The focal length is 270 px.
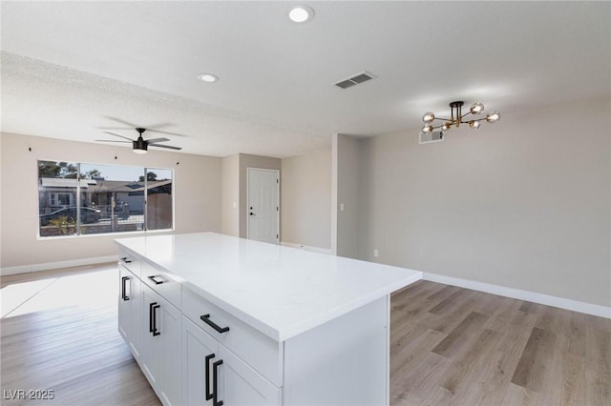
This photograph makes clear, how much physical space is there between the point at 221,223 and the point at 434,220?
5.22 meters

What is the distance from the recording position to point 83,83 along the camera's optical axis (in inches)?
105

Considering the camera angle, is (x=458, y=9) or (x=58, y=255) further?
(x=58, y=255)

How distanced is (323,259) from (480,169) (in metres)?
3.26

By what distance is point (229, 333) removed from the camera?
1.03 meters

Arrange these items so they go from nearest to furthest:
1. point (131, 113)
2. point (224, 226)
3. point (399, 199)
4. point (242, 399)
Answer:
point (242, 399)
point (131, 113)
point (399, 199)
point (224, 226)

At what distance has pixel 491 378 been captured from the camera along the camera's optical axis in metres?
1.98

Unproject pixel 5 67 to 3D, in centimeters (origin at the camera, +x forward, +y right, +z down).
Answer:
(233, -258, -117)

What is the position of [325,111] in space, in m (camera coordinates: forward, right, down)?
(3.55, 0.26, -1.19)

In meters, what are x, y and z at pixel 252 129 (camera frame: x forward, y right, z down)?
(4.45, -0.87, -1.21)

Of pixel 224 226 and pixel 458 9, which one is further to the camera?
pixel 224 226

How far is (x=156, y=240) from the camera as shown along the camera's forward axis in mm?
2369

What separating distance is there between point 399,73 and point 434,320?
8.32 ft

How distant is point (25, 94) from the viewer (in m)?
2.92

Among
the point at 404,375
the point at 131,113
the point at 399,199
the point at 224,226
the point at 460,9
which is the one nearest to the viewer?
the point at 460,9

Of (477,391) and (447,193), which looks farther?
(447,193)

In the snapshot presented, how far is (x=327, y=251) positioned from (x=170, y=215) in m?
3.83

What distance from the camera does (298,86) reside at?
9.05ft

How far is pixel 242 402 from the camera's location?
38.5 inches

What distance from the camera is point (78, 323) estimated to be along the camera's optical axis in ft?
9.34

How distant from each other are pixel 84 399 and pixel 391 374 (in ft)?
6.93

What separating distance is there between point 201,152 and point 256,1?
5.34m

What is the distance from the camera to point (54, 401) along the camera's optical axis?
1.78 metres
